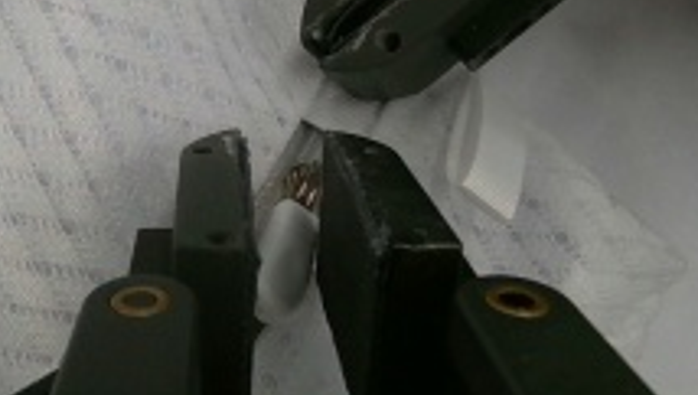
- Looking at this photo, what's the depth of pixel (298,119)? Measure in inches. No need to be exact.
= 5
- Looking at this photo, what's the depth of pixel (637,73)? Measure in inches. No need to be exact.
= 7
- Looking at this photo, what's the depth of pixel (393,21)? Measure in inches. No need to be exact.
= 4
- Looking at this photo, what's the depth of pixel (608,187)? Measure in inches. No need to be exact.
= 6
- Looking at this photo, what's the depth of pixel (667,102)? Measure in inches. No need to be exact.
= 7
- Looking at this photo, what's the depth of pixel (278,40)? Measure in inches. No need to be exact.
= 5
